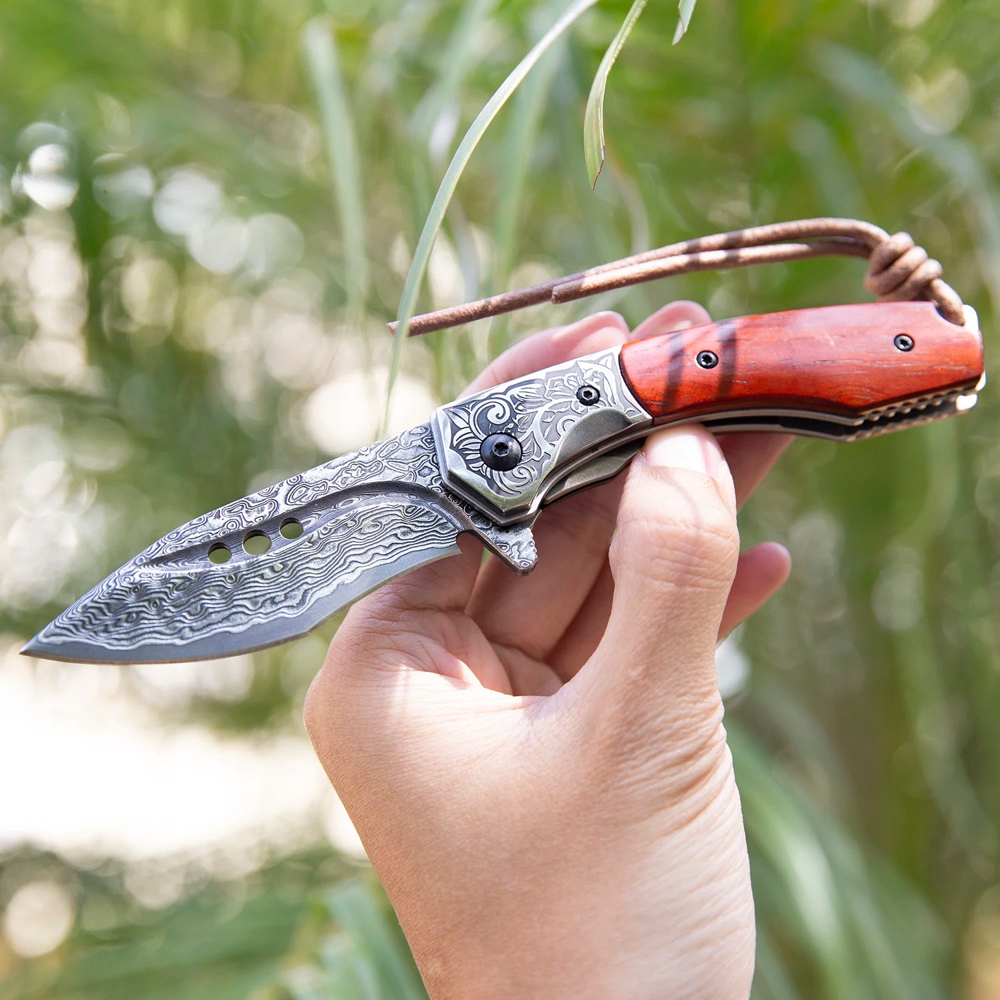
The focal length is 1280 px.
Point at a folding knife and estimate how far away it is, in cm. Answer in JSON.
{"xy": [513, 470], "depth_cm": 23.9}
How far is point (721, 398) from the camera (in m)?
0.247
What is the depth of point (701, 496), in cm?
22.0
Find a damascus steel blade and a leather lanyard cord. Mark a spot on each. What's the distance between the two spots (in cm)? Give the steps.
Damascus steel blade: pixel (294, 572), depth ≈ 23.1 cm
Leather lanyard cord: pixel (737, 251), depth ≈ 25.6 cm
Gap in the image plane ≈ 10.6 cm
Depth gap = 25.6 − 23.1 = 2.5 cm
Total distance = √(gap in the image plane² + depth gap²) = √(10.6² + 2.5²) = 10.9 cm
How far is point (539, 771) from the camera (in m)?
0.215
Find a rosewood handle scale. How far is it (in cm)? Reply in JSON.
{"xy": [804, 362], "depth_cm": 24.8}
